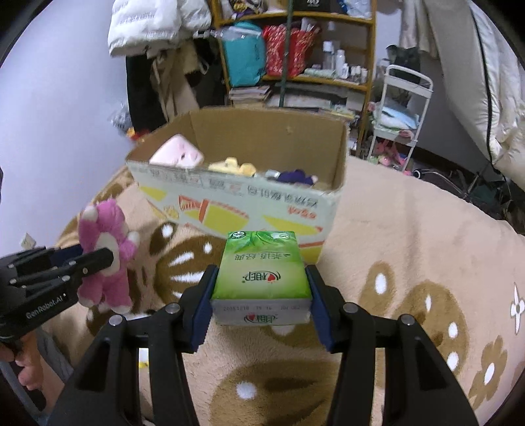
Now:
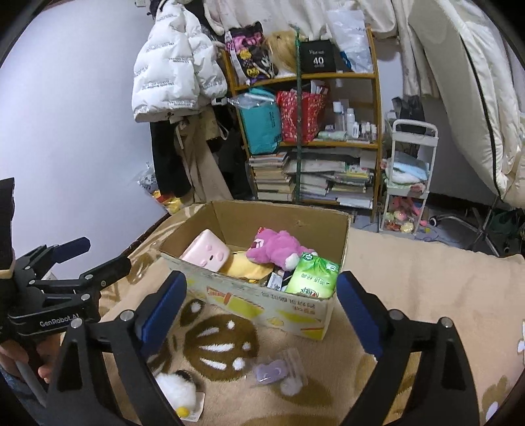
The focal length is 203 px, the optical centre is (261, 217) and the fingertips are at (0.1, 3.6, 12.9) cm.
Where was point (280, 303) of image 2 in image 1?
[271, 204]
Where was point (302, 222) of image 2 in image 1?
[292, 129]
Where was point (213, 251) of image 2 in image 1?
[185, 149]
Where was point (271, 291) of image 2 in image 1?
[261, 182]
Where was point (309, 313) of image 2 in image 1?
[308, 218]
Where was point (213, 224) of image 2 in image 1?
[188, 133]
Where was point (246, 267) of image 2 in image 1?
[225, 170]
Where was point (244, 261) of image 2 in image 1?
[222, 167]
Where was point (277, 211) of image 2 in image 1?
[263, 117]
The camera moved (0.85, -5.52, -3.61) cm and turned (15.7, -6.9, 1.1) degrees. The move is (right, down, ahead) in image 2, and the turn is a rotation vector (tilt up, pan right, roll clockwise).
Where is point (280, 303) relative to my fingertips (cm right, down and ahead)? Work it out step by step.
In image 1: (271, 204)
Lens distortion: too large to triangulate
Depth by eye ≈ 19.5 cm
Right of the camera ≈ 2.0 cm
Down from the camera ≈ 8.9 cm
Offset = (right, down, depth) - fingertips = (2.0, 8.9, 19.5) - (0.1, 3.6, 12.9) = (1.9, 5.3, 6.6) cm
Is that point where the fingertips would close? no
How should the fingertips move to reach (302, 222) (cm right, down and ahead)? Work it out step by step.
In image 1: (292, 129)
Lens distortion: too large to triangulate
Depth by eye ≈ 30.4 cm
Right of the camera = (x - centre x) · depth / focal length = (302 - 261) · 30.4 / 203 = 6.1 cm
Down from the camera = (y - centre y) · depth / focal length = (222 - 217) · 30.4 / 203 = 0.7 cm
Offset = (right, down, depth) - fingertips = (6.1, 0.7, 30.4) - (0.1, 3.6, 12.9) = (6.0, -2.9, 17.5) cm
Is that point where the fingertips would close? no
